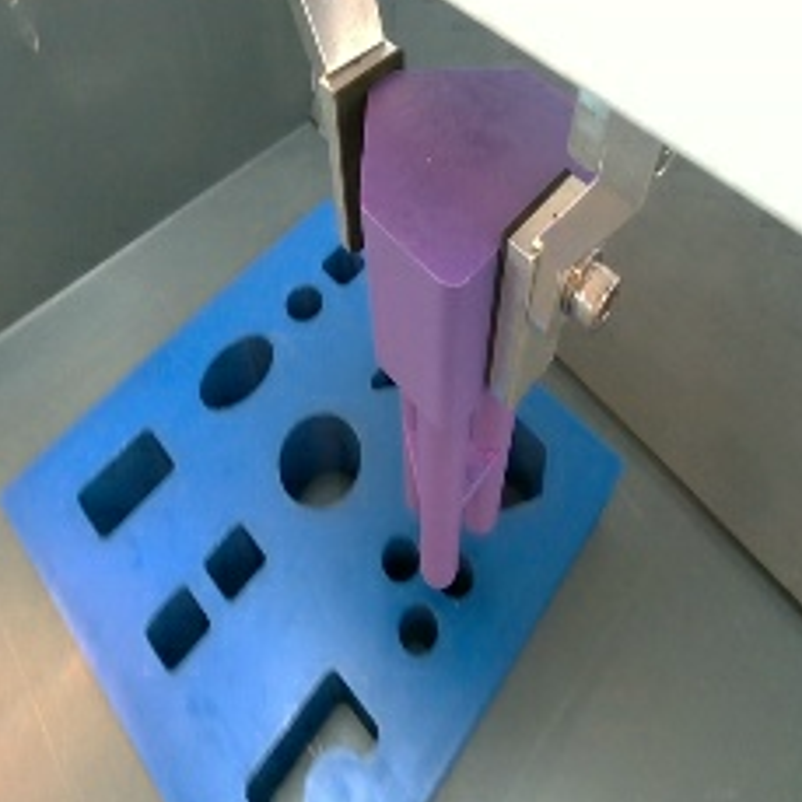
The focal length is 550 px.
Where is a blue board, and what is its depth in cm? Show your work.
Pixel: (225, 541)
Opposite edges: (131, 376), (475, 720)
Span in pixels = √((475 − 131)² + (720 − 376)²) = 486 px
Actual span ≈ 22.7 cm
Distance = focal length × actual span ÷ span in pixels = 550 × 22.7 ÷ 486 = 25.7 cm
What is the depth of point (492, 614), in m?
0.250
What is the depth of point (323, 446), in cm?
31.5
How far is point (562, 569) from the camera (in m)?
0.260
